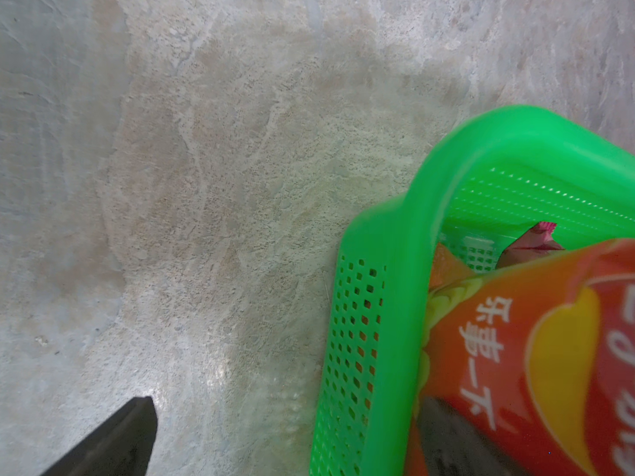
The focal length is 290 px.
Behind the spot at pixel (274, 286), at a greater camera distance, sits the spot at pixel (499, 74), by 9 cm.
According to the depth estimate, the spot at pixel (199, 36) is 14 cm from the camera.
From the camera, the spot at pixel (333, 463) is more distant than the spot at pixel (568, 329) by 8 cm.
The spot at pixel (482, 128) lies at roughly 11 cm from the camera.
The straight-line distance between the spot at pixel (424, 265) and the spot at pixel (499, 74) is 24 cm.
